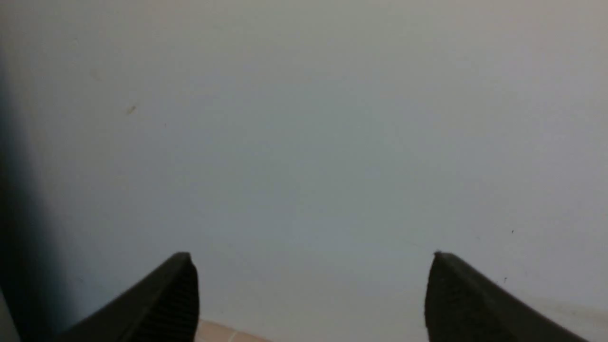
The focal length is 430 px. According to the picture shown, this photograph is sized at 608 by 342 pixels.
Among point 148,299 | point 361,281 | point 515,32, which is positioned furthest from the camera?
point 361,281

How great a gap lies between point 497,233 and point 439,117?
0.108 m

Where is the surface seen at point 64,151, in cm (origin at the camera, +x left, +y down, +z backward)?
(26.4, -2.7, -47.1)

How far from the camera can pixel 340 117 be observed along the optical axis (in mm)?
355

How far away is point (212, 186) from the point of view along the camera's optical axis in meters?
0.426

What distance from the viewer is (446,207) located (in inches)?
13.96

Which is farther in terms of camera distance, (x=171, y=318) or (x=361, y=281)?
(x=361, y=281)

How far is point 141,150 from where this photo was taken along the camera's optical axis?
1.430 feet

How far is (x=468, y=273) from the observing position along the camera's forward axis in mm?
101

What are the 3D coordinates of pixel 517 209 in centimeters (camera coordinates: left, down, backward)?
(-16.5, 2.6, -33.6)

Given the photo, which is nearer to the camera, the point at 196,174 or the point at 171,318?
the point at 171,318

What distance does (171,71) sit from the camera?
386 mm

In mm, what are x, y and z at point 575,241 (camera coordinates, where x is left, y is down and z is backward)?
(-207, 50, -330)

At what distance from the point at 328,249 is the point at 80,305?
1.286 feet

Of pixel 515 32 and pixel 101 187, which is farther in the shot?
pixel 101 187

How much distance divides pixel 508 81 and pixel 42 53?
1.386 ft

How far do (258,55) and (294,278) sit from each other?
226 millimetres

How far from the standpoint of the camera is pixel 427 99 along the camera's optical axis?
327mm

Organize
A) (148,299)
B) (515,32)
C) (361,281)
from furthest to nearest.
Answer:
1. (361,281)
2. (515,32)
3. (148,299)

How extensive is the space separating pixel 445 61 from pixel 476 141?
0.213 ft

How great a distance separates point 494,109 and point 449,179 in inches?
2.49

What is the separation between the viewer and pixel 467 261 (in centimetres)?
37.0

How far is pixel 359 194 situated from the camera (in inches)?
14.83
